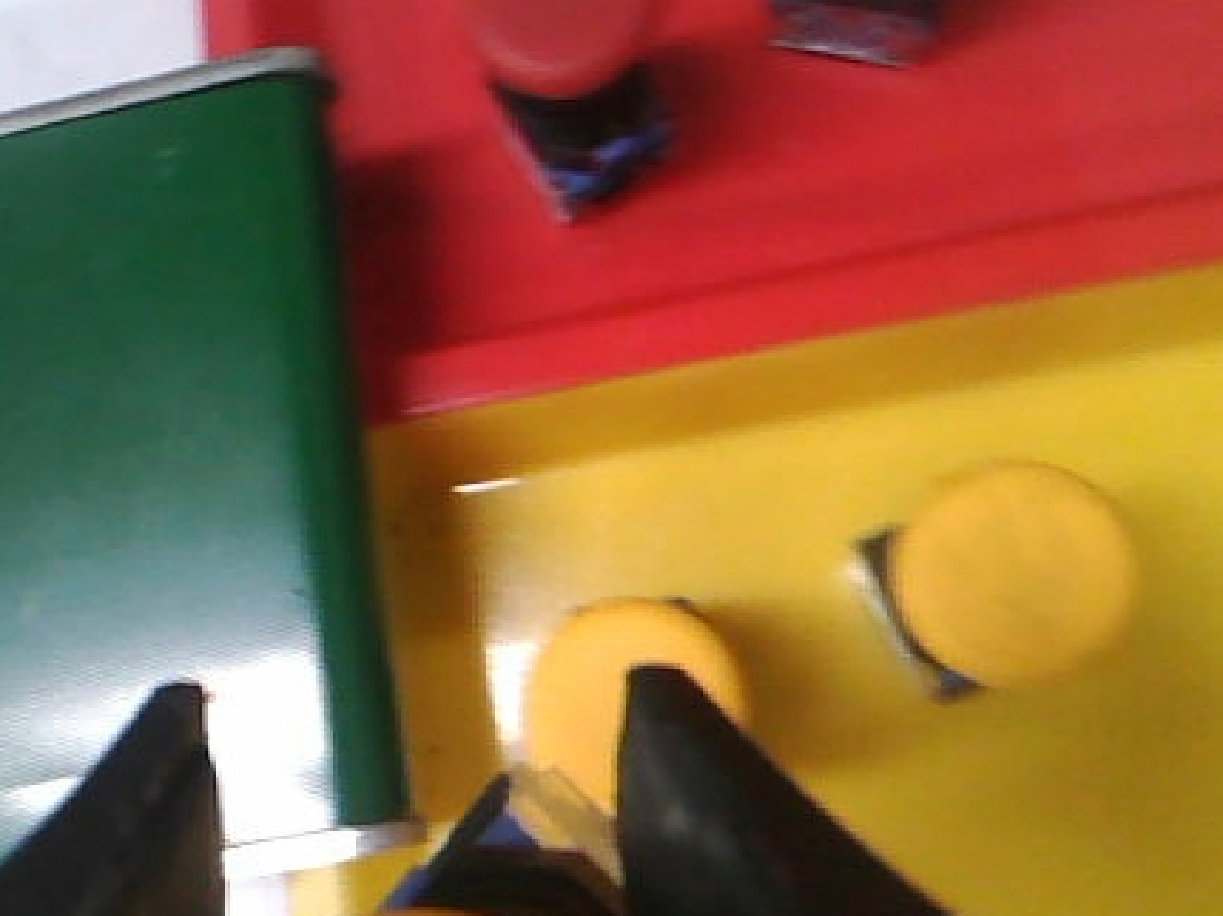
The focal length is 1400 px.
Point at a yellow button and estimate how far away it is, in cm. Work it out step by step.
Pixel: (1016, 564)
Opposite edges: (900, 611), (1127, 535)
Apparent span = √((1127 - 900)² + (611 - 535)²) = 239 px
True span ≈ 3.7 cm
Depth = focal length · true span / apparent span = 1400 · 3.7 / 239 = 21.7 cm
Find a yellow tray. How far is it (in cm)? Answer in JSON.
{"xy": [1122, 820], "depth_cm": 28.7}
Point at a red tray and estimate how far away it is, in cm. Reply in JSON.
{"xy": [1116, 115], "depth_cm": 31.3}
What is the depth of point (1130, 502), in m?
0.298
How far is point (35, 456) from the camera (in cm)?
27.6
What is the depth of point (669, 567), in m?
0.312
